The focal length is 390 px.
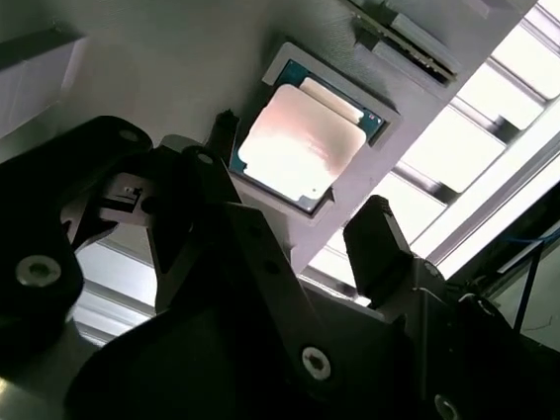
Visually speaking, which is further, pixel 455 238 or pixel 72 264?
pixel 455 238

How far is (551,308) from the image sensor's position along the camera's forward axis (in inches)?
48.67

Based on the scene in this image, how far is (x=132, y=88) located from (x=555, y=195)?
121.9cm

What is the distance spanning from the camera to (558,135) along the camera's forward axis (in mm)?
183

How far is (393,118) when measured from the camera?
15.9 centimetres

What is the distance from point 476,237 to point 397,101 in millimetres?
97

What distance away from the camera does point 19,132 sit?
17.2 centimetres

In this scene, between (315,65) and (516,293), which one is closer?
(315,65)

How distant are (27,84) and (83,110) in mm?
41

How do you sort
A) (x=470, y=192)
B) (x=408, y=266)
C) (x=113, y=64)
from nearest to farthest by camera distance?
(x=408, y=266), (x=113, y=64), (x=470, y=192)

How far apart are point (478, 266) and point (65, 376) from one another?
4.540 ft

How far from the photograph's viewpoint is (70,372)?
6.0 centimetres

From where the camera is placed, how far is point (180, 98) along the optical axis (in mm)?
165

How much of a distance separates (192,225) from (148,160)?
0.87 inches

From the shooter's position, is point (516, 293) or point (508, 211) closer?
point (508, 211)

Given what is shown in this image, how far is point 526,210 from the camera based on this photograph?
20.6cm

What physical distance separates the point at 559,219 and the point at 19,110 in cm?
110.6

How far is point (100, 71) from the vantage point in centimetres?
15.8

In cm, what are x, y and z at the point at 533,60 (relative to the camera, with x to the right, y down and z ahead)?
(10.7, -6.3, 16.6)

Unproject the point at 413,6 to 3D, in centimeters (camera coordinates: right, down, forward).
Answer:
(5.0, -7.7, 14.7)

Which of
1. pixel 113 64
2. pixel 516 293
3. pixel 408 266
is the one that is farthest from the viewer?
pixel 516 293

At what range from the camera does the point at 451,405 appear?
0.073m

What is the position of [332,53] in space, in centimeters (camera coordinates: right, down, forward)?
(2.1, -6.2, 15.5)
